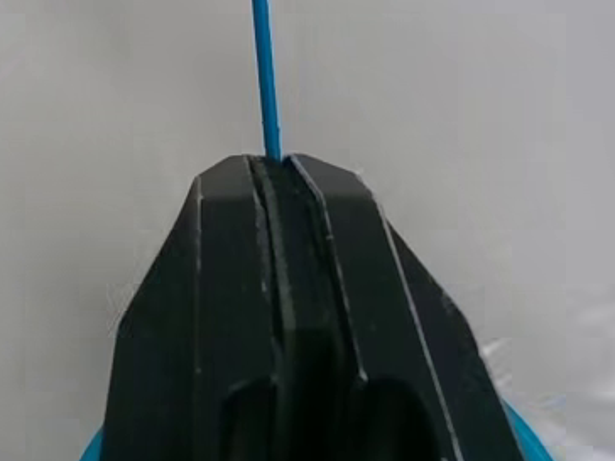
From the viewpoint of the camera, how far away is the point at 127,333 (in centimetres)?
6.2

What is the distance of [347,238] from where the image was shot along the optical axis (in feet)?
0.23

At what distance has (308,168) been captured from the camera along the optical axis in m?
0.08

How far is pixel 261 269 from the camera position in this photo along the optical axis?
6.5 centimetres

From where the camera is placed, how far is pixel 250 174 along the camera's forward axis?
0.08 m

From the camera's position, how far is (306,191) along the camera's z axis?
0.08 metres

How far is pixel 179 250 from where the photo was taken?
0.07 metres

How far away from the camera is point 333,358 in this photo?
63mm

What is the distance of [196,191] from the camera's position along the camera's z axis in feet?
0.24
